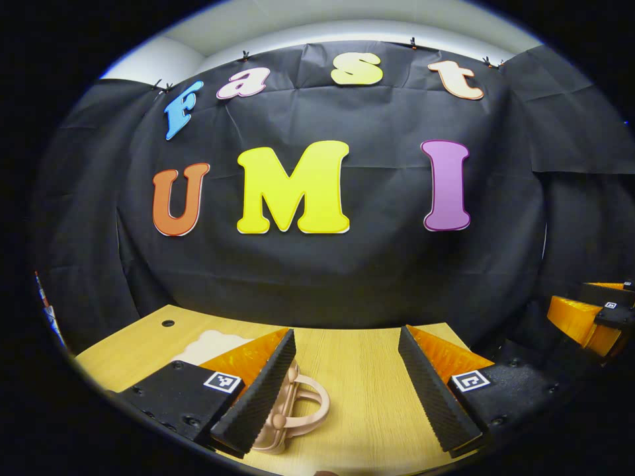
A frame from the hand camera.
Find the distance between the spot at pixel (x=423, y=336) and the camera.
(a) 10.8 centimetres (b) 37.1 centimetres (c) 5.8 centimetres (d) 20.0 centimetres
a
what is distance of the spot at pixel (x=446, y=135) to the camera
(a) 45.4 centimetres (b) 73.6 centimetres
a
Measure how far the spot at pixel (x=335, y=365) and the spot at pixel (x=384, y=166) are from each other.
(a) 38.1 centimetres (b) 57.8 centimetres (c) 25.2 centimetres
b
